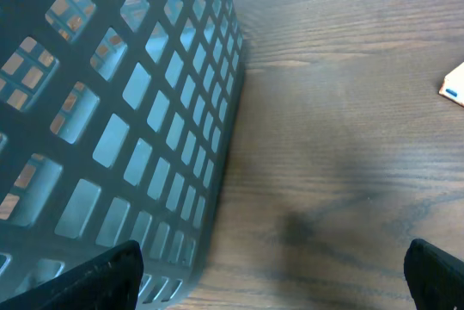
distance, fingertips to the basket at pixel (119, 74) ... 11cm.
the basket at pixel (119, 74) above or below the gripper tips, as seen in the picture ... Above.
